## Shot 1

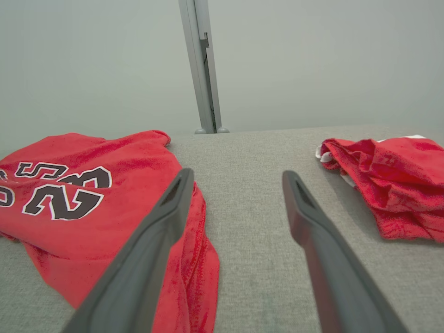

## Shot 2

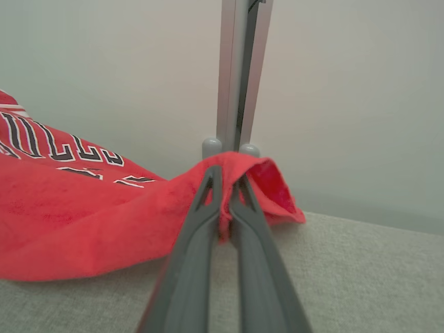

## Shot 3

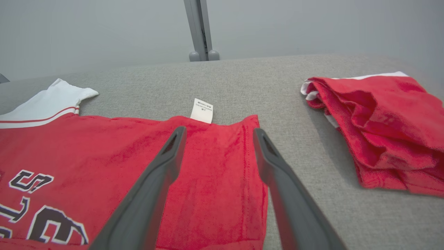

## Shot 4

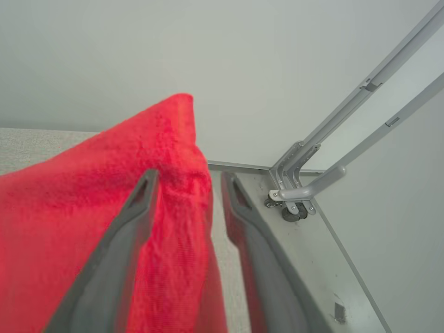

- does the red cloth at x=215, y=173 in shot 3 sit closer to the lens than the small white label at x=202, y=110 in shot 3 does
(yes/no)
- Yes.
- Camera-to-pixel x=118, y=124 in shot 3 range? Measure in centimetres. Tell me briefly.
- Estimated at 21.1 cm.
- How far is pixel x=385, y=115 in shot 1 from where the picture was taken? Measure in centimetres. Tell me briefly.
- Approximately 61.2 cm.
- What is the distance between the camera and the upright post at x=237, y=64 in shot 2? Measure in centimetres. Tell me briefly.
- Roughly 38.4 cm from the viewpoint.
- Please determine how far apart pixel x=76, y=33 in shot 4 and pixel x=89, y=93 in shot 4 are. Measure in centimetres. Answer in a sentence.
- They're about 14.1 cm apart.
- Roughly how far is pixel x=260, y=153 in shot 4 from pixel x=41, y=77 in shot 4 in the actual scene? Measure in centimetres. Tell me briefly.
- Just about 73.8 cm.
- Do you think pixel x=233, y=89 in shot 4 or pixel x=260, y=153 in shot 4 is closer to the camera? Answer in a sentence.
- It looks like pixel x=233, y=89 in shot 4 is nearer.
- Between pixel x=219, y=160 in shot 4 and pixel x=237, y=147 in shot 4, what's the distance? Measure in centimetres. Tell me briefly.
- Around 8.4 cm.
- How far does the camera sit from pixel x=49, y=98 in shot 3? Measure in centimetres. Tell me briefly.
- About 29.3 cm from the camera.
